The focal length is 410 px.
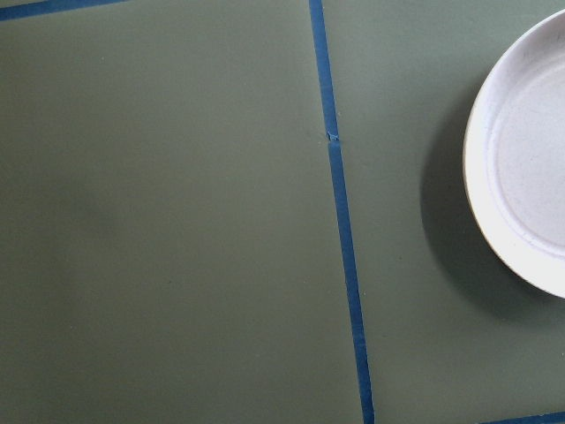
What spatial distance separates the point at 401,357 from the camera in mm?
343

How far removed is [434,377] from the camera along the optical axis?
0.34 meters

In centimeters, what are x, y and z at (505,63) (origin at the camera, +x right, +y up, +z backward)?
(16.5, 11.2, -30.3)

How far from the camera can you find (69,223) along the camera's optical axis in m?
0.34

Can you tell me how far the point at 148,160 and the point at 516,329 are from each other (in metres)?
0.33

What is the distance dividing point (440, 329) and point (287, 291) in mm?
131

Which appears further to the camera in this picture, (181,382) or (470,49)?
(181,382)

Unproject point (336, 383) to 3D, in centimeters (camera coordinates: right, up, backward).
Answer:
(4.5, -14.2, -34.5)

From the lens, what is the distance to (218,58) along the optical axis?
32.4 centimetres

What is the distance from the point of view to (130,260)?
338 mm

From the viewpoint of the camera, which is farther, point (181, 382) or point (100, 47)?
point (181, 382)

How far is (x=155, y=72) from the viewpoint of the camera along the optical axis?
325 mm

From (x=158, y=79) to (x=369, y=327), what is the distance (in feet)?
0.87

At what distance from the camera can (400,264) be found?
1.106 feet

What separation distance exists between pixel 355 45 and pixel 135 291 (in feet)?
0.88

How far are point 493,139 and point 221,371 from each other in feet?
0.96

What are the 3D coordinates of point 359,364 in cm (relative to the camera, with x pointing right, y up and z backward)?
(6.4, -12.5, -34.4)

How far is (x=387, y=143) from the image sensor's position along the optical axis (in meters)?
0.33

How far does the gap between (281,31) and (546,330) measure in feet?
1.07

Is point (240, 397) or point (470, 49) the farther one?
point (240, 397)

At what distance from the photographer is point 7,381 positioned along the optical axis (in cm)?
34.8
